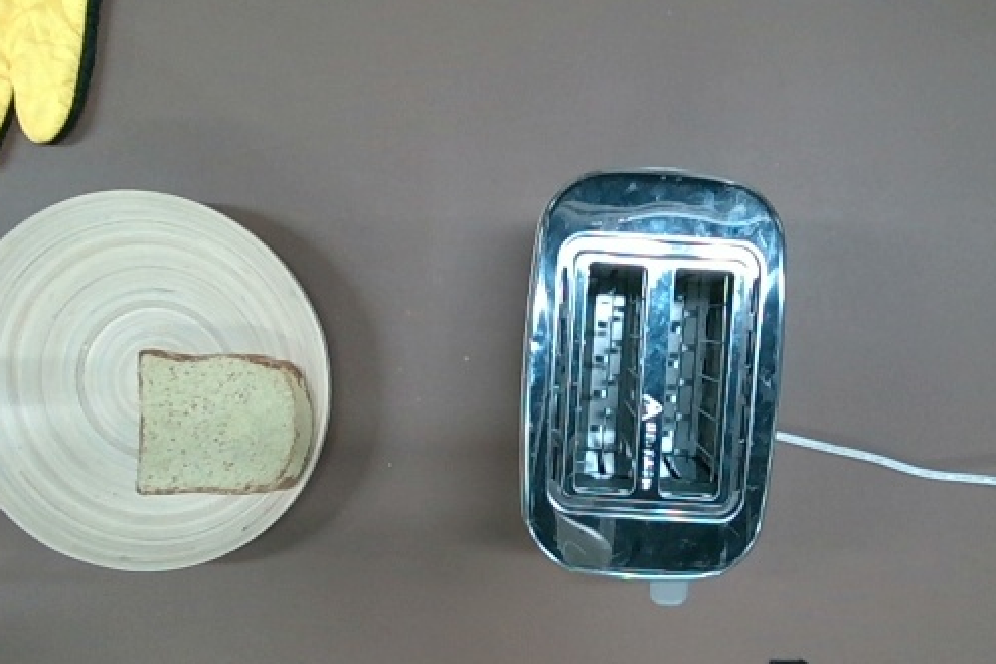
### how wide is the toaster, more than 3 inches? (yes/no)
Yes.

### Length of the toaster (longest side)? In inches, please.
Approximately 9.6 inches.

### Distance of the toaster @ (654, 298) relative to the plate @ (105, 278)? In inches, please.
Approximately 17.9 inches.

